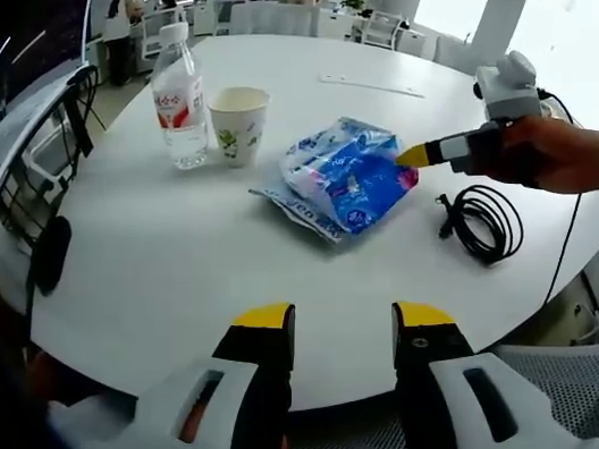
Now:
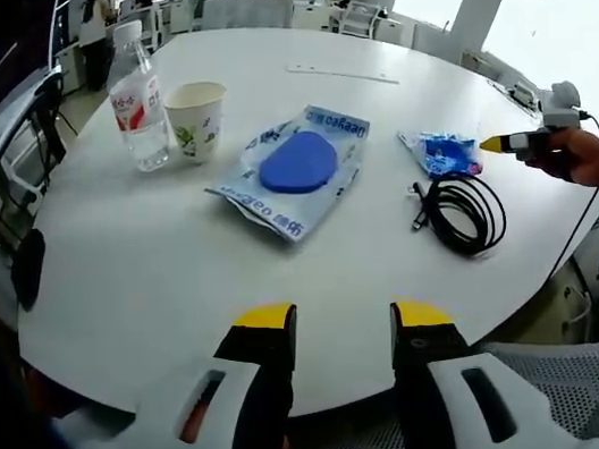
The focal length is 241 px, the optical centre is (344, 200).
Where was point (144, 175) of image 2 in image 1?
[181, 172]
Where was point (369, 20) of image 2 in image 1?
[391, 31]
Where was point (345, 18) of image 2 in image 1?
[368, 28]
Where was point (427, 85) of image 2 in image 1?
[450, 100]
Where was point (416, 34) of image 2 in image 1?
[439, 46]
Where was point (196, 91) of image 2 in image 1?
[239, 96]
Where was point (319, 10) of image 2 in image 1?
[342, 19]
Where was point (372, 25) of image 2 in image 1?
[394, 36]
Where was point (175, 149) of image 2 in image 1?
[214, 149]
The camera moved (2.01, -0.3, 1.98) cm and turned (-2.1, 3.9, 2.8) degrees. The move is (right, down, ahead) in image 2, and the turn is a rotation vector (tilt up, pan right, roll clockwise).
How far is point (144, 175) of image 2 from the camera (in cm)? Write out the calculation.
Same point in image 1: (181, 172)
Lens distortion: too large to triangulate
Estimated depth ≈ 21.3 cm
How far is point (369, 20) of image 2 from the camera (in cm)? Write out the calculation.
Same point in image 1: (391, 31)
Lens distortion: too large to triangulate
Estimated depth ≈ 272.6 cm
